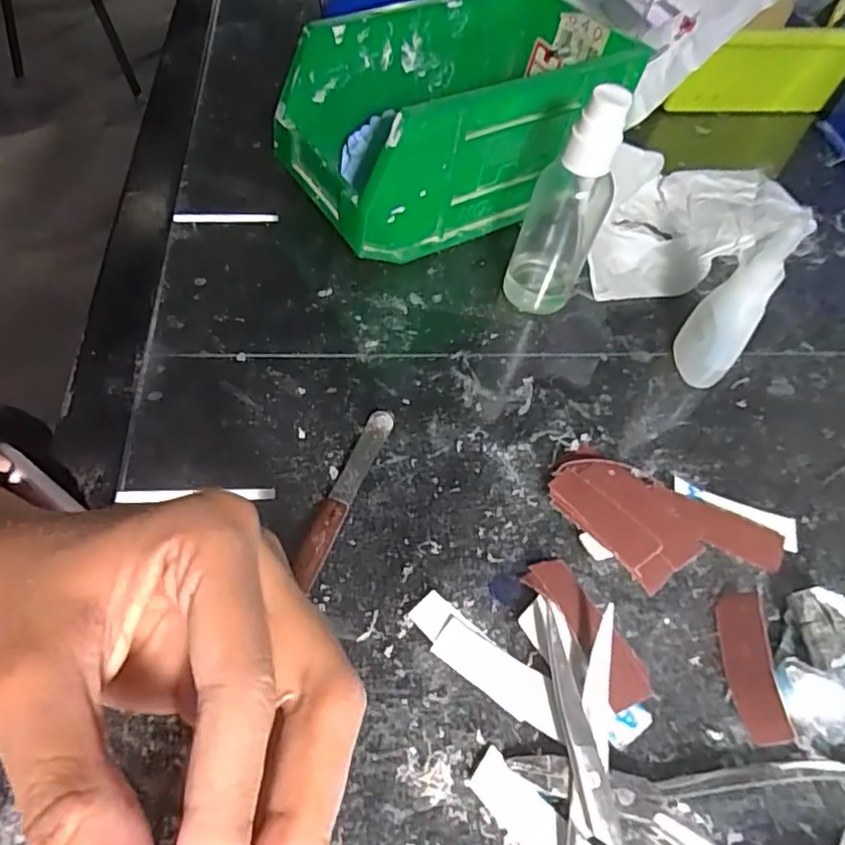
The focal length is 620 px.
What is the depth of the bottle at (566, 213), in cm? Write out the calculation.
Edge pixels: (622, 86), (521, 312)
Real size ≈ 11.5 cm
Size in pixels = √((622 - 521)² + (312 - 86)²) = 248 px
Distance from the camera = focal length × real size / size in pixels = 620 × 11.5 / 248 = 28.8 cm
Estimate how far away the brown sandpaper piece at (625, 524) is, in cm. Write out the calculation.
Edge pixels: (564, 459), (683, 567)
Real size ≈ 6.5 cm
Size in pixels = √((683 - 564)² + (567 - 459)²) = 161 px
Distance from the camera = focal length × real size / size in pixels = 620 × 6.5 / 161 = 25.0 cm
